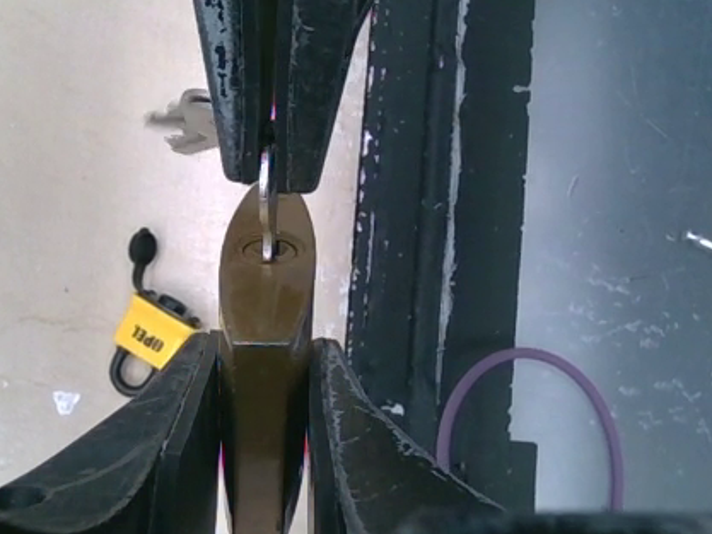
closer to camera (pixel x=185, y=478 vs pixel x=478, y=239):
Pixel x=185, y=478
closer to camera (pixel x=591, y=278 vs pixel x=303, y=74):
Pixel x=303, y=74
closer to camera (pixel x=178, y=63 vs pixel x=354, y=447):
Pixel x=354, y=447
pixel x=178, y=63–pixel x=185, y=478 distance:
460 mm
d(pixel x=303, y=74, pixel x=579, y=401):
437 mm
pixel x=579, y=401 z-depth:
493 mm
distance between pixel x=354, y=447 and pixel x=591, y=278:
439 mm
